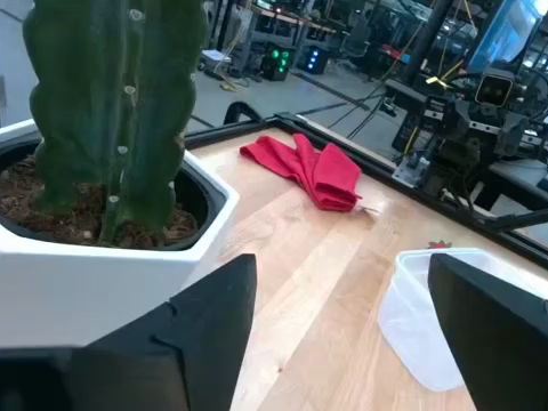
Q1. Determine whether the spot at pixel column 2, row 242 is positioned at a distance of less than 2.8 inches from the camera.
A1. No.

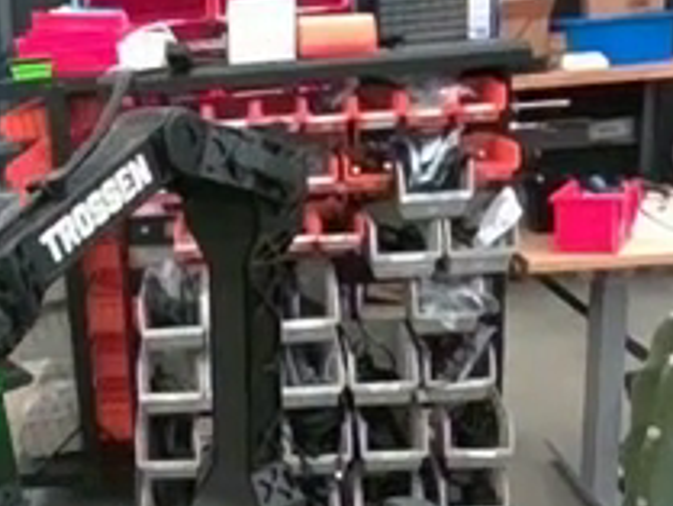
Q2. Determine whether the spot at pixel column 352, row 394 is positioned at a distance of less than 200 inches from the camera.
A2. Yes.

